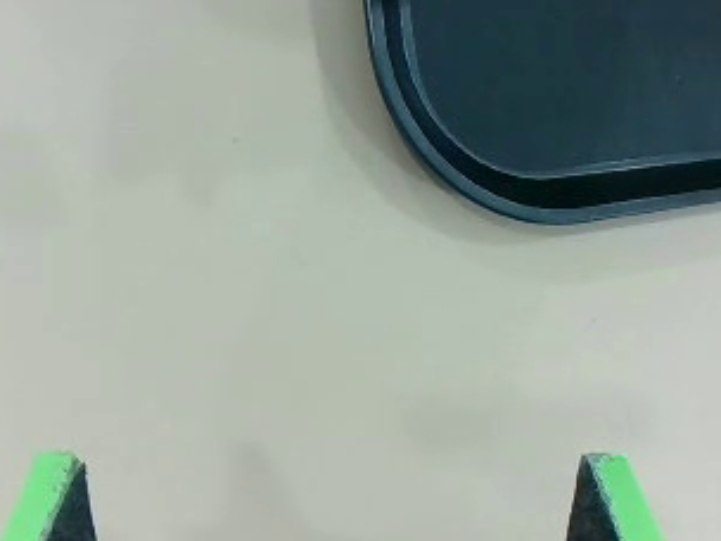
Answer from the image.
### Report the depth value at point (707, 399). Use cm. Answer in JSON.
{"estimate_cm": 30.0}

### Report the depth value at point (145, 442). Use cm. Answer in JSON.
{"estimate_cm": 25.2}

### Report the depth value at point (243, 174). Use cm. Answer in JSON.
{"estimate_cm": 25.4}

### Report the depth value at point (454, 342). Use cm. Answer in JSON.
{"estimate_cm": 27.4}

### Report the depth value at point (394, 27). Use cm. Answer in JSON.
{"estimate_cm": 25.2}

